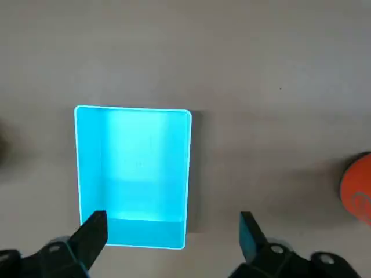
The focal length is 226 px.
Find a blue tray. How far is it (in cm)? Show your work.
Location: (132, 173)
Edge pixels: (127, 246), (133, 107)
Apparent size = sqrt((133 - 127)**2 + (246 - 107)**2) = 139 px
Real size ~ 33.7 cm
Depth = focal length * real size / apparent size = 226 * 33.7 / 139 = 54.8 cm
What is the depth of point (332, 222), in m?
0.602
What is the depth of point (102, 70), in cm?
53.7
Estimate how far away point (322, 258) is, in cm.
8.9
